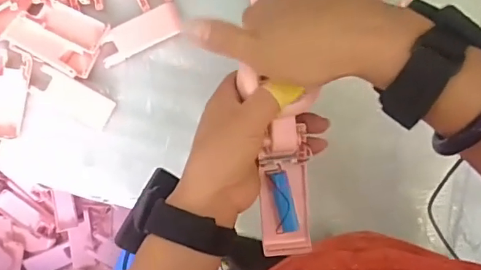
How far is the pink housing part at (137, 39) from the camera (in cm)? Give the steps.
Opposite edges: (103, 61), (181, 21)
Actual size ≈ 10.3 cm
Size in the image = √((181 - 103)² + (61 - 21)²) = 88 px
Focal length ≈ 480 px
Depth = focal length × actual size / size in the image = 480 × 10.3 / 88 = 56.2 cm
